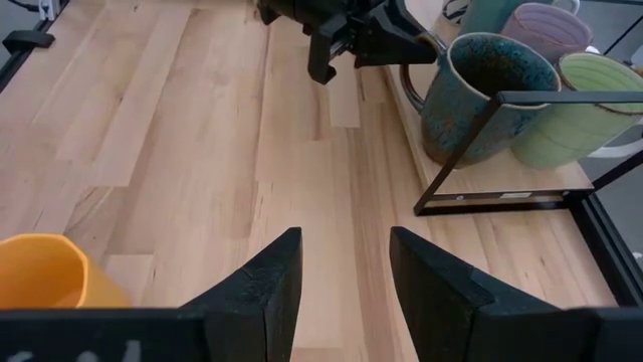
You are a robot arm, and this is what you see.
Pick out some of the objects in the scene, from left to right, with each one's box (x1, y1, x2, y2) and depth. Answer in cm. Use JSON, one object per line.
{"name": "yellow mug", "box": [0, 234, 130, 309], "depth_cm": 24.3}
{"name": "black metal rack", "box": [414, 92, 643, 307], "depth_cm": 34.6}
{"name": "pink mug", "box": [501, 3, 593, 63], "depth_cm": 35.2}
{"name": "green mug", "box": [511, 52, 643, 168], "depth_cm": 31.6}

